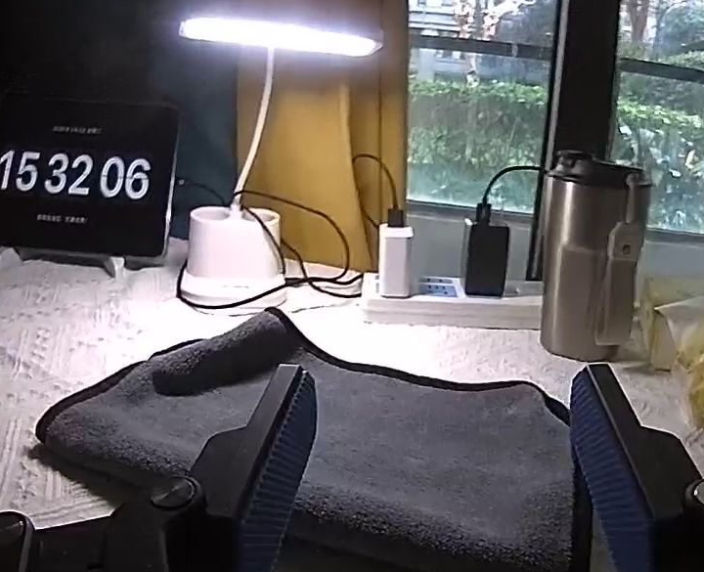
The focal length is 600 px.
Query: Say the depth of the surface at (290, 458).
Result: approximately 10.5 centimetres
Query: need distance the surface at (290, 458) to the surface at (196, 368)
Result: approximately 29.5 centimetres
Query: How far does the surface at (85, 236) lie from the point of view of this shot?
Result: approximately 60.7 centimetres
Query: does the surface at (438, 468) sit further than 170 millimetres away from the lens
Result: yep
